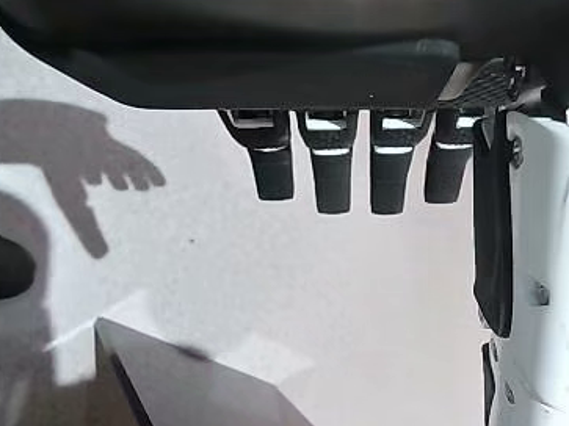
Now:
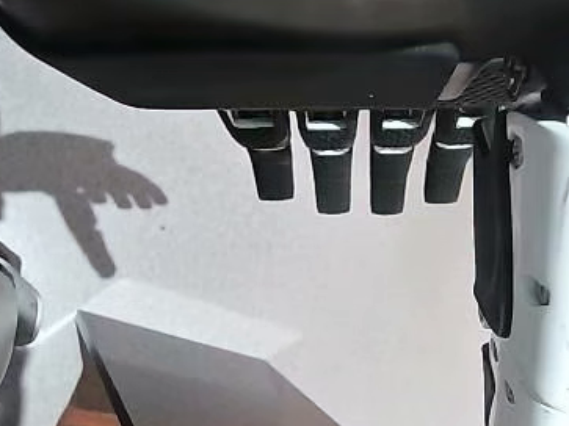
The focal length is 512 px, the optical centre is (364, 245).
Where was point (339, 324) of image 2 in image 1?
[348, 354]
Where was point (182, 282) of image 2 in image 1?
[202, 297]
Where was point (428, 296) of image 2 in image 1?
[436, 333]
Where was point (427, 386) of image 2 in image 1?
[425, 424]
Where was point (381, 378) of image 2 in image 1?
[382, 412]
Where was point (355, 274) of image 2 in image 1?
[369, 305]
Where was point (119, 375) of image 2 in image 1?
[146, 395]
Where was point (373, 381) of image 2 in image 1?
[374, 414]
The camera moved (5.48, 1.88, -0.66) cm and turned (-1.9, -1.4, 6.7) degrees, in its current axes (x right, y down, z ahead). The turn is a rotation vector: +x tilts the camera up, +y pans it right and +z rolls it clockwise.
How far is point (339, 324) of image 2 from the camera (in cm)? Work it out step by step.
Match in image 1: (348, 354)
Lens distortion: small
Corrected for the turn = (348, 354) rotated by (1.9, 1.4, -6.7) degrees = (372, 337)
Shift in x = 372 - 339 = 33 px
Pixels from centre = 372 - 364 = 8 px
Depth = (focal length * move right - pixels from centre * move ahead) / shift = (512 * 5.48 - 8 * (-0.66)) / 33 = (2805.76 - (-5.28)) / 33 = 2811.04 / 33 = 85.2 cm
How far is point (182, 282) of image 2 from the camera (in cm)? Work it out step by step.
Match in image 1: (202, 297)
Lens distortion: small
Corrected for the turn = (202, 297) rotated by (1.9, 1.4, -6.7) degrees = (222, 297)
Shift in x = 222 - 182 = 40 px
Pixels from centre = 222 - 364 = -142 px
Depth = (focal length * move right - pixels from centre * move ahead) / shift = (512 * 5.48 - (-142) * (-0.66)) / 40 = (2805.76 - 93.72) / 40 = 2712.04 / 40 = 67.8 cm
